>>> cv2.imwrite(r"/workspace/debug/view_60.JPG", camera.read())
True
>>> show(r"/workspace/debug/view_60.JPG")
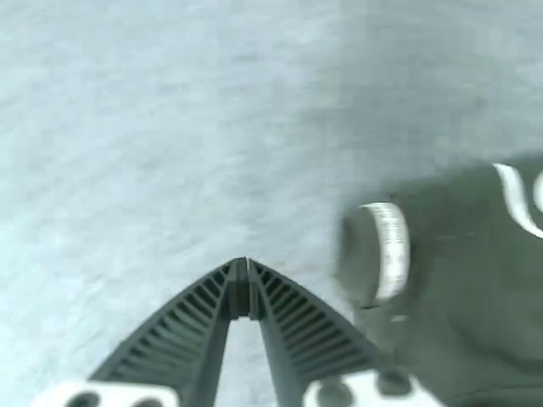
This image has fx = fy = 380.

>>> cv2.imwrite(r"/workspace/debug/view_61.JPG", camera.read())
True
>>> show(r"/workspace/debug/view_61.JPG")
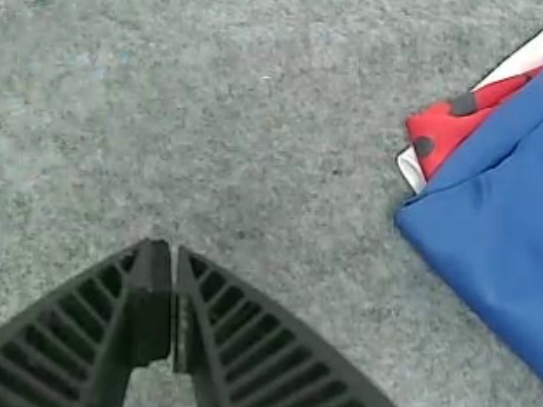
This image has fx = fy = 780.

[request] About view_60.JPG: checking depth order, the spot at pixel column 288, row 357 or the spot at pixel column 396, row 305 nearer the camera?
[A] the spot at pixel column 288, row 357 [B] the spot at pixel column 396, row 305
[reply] A
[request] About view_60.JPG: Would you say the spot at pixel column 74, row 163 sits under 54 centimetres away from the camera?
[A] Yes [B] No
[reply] A
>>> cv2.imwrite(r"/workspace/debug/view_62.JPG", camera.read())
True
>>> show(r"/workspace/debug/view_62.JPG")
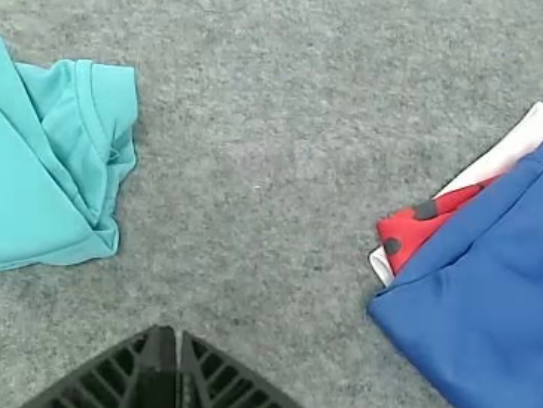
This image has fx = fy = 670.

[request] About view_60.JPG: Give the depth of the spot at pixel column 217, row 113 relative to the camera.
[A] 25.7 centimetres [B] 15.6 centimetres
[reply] A
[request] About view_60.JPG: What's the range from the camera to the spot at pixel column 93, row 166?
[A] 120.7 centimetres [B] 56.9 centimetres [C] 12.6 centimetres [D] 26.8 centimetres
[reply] D
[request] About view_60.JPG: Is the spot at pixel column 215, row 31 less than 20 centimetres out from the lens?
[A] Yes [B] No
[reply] B
